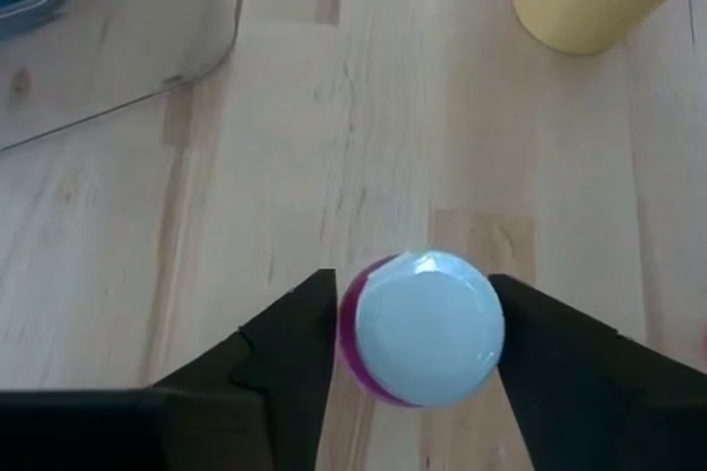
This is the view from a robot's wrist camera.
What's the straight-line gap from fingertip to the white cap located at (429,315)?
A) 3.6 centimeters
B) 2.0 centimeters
B)
